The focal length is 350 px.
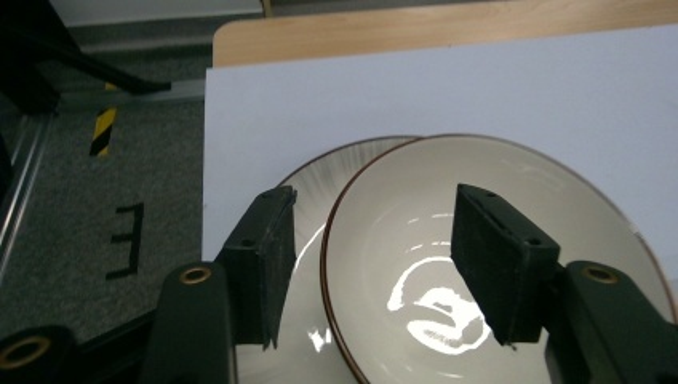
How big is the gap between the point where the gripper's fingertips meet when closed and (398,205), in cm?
8.9

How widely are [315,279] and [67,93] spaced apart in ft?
4.689

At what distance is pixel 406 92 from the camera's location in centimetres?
26.3

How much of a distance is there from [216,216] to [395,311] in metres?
0.114

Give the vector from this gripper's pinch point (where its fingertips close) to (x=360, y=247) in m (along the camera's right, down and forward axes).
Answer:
(0.002, 0.022, 0.072)

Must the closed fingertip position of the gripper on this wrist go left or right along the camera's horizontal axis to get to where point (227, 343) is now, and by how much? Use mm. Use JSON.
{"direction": "left", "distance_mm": 26}

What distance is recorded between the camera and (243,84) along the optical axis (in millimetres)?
264

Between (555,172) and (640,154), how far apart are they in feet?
0.367

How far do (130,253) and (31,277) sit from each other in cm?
23.8

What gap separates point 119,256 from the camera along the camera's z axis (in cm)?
90.5

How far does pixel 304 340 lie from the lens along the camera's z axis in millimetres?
162

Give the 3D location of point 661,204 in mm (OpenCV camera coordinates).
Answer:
(201, 7, 215)

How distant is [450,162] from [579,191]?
0.065m

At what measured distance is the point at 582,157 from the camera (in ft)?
0.766

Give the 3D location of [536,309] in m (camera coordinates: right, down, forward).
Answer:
(0.042, 0.025, 0.074)

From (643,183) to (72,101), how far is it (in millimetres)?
1488

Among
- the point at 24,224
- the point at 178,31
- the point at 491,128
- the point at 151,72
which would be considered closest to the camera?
the point at 491,128

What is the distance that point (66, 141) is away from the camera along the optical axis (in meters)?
1.105

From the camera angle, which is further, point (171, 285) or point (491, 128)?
point (491, 128)

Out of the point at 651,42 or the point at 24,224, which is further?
the point at 24,224

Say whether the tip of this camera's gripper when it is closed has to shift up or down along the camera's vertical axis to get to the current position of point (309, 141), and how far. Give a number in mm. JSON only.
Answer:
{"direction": "up", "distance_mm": 42}

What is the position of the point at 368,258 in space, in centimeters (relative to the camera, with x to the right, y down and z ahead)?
(1.6, 3.5, 18.6)

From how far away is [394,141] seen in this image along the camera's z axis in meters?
0.200

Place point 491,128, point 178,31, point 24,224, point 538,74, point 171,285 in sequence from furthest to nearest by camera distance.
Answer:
point 178,31, point 24,224, point 538,74, point 491,128, point 171,285

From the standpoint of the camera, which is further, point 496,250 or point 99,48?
point 99,48

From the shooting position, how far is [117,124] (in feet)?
3.759

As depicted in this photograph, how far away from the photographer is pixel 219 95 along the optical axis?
257 mm
